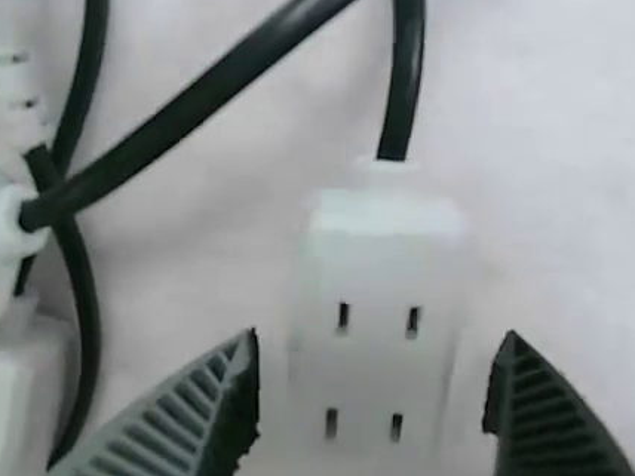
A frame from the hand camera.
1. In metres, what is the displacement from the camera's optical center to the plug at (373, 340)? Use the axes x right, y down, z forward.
(0.012, 0.016, 0.109)
